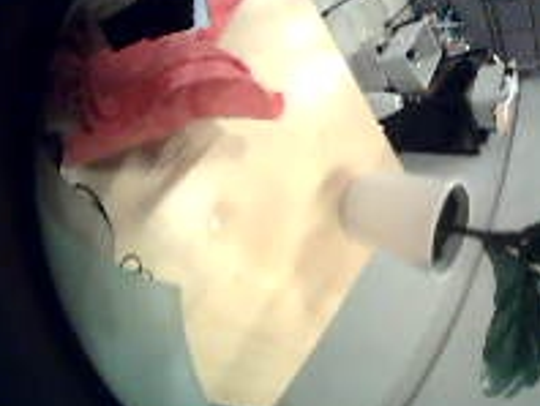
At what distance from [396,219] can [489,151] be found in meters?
1.050

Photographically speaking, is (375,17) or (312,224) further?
(375,17)

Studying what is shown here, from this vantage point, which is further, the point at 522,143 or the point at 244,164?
the point at 522,143

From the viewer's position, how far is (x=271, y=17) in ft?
0.926

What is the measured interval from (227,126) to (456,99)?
3.294ft

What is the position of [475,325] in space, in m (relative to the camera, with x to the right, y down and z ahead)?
(0.600, 0.497, 0.423)

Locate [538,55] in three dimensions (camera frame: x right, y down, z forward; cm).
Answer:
(168.7, -106.7, 27.8)

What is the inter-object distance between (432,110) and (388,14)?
40.51 inches

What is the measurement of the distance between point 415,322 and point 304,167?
0.752 meters

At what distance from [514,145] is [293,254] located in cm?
120.7

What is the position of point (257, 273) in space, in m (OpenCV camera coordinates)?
(-0.028, 0.120, 0.386)

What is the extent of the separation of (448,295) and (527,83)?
1698mm

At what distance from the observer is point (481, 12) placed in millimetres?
499

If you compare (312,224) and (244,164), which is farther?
(312,224)

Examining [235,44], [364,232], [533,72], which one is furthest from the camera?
[533,72]

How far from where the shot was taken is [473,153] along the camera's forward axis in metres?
0.697

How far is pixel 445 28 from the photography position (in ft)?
2.344

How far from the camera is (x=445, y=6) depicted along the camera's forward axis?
724 mm

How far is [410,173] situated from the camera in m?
1.056

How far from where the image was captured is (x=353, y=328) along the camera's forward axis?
0.839m

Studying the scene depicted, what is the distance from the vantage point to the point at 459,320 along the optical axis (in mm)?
482

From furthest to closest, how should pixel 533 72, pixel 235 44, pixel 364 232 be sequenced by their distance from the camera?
pixel 533 72, pixel 364 232, pixel 235 44

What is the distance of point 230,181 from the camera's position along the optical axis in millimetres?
340
